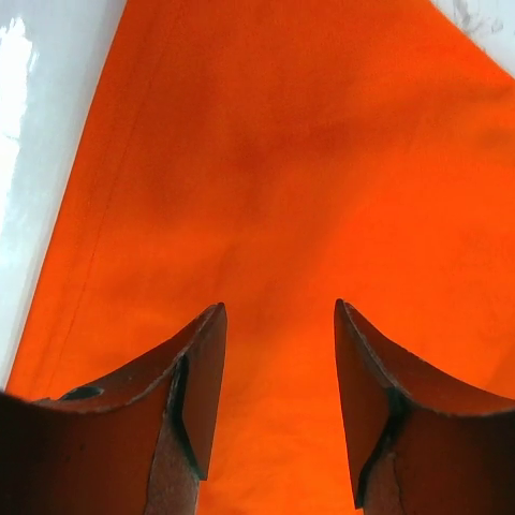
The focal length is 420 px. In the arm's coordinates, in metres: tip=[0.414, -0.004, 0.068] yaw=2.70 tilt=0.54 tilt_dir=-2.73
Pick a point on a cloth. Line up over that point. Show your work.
Cloth: at (290, 156)
Where the gripper would land: (237, 253)
Offset right in the picture ≈ 0.024 m
Offset up in the picture ≈ 0.042 m
Picture right, in the arm's axes = (cos(yaw), sin(yaw)) = (cos(2.70), sin(2.70)) = (-0.904, 0.427)
Picture up, in the arm's axes = (-sin(yaw), cos(yaw)) = (-0.427, -0.904)
Move = offset right × picture right + offset up × picture up = 0.024 × (-0.904, 0.427) + 0.042 × (-0.427, -0.904) = (-0.040, -0.028) m
Target = tip + move = (0.414, -0.004) + (-0.040, -0.028) = (0.374, -0.032) m
Length of the move = √((-0.040)² + (-0.028)²) = 0.049 m
Already lined up (within 0.02 m)? 0.049 ≥ 0.02, so no
